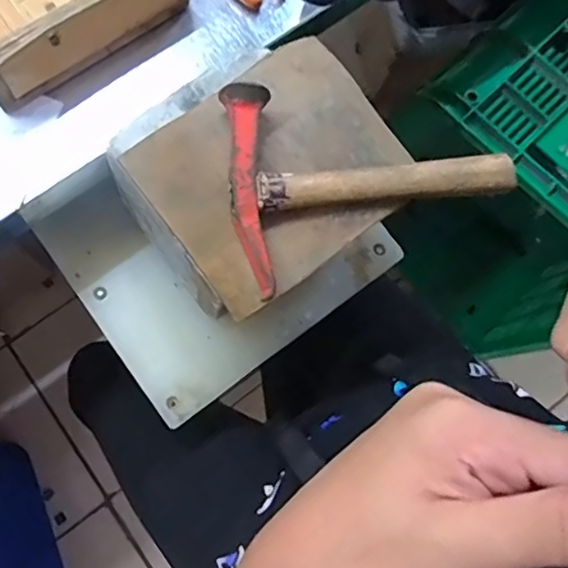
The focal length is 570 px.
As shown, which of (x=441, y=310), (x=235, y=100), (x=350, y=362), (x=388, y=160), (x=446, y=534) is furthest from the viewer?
(x=441, y=310)

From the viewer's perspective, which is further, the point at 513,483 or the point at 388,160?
the point at 388,160

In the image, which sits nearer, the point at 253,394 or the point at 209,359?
the point at 209,359

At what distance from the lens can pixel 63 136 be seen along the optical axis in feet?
1.705

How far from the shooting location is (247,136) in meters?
0.392

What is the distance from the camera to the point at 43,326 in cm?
117.4

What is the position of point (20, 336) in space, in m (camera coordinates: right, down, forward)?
(-0.548, 0.109, 1.137)

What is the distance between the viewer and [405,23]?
1109mm

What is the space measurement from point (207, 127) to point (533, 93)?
0.541m

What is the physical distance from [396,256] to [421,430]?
405mm

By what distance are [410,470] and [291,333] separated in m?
0.366

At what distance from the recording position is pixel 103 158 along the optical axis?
1.726ft

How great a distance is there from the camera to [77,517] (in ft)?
3.580

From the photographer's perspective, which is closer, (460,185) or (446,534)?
(446,534)

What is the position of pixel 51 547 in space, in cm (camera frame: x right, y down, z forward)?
(-44.1, 49.7, 105.1)

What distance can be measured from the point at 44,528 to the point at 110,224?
800 millimetres

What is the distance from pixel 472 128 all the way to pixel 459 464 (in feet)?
2.070

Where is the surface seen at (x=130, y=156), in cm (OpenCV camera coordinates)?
(-11.0, -9.2, 39.8)

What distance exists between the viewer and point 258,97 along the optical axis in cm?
39.7

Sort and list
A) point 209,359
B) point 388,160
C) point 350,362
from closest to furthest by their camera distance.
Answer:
1. point 388,160
2. point 209,359
3. point 350,362

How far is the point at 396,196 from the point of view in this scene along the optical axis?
0.420 metres

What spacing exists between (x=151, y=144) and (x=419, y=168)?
193 mm

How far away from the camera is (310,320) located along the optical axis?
1.834 ft
